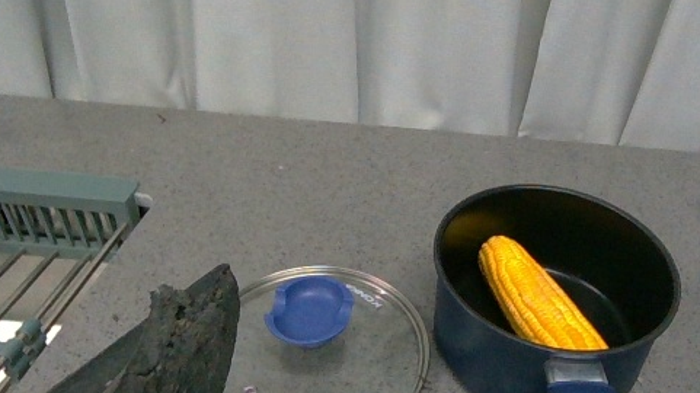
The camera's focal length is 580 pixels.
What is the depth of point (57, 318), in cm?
49.7
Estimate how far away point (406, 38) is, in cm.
66.3
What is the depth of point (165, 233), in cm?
53.5
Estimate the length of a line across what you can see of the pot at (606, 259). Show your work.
Actual size ≈ 14.3 cm
Edge pixels: (436, 344), (645, 358)
Size in the image = sqrt((645 - 436)^2 + (358 - 344)^2) = 209 px
